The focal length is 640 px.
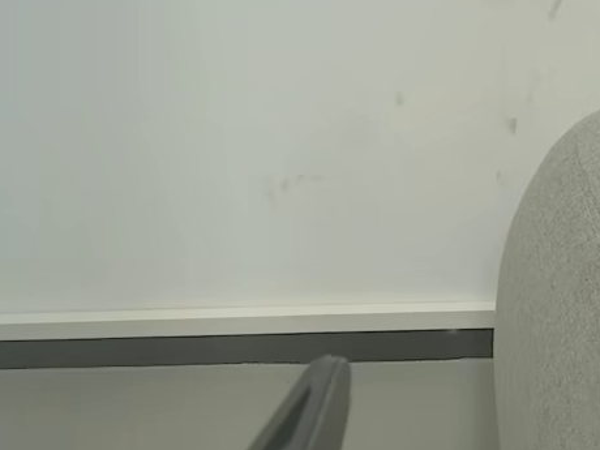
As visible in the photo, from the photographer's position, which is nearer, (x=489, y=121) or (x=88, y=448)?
(x=489, y=121)

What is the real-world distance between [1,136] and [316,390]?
0.570 m

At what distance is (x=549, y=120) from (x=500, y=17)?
85mm

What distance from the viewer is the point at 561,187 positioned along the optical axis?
1.025 feet

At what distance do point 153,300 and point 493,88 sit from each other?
377 mm

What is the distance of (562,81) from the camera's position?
1.591 feet

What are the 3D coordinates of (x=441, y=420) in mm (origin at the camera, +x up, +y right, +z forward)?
(-181, 127, 576)

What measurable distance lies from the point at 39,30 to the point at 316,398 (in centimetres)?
52.3

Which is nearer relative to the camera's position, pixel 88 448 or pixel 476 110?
pixel 476 110

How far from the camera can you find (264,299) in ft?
2.117

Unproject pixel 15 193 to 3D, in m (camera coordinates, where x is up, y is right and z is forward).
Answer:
(0.021, -0.232, 0.642)

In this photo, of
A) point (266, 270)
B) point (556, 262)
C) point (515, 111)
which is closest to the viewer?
point (556, 262)

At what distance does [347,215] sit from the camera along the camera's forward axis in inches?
22.92

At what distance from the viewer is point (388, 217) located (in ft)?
1.880

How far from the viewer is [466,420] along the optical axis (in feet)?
1.868

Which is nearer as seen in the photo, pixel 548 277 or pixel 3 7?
pixel 548 277

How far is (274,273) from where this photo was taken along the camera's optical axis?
0.627 m

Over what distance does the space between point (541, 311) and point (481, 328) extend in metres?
0.327

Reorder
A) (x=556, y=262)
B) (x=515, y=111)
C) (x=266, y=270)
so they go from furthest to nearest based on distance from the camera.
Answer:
(x=266, y=270) → (x=515, y=111) → (x=556, y=262)

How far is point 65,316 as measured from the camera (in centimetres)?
69.4

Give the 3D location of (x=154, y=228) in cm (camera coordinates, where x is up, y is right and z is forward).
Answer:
(-0.6, -12.2, 63.0)

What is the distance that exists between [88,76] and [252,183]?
137 mm

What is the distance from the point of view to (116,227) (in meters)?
0.639
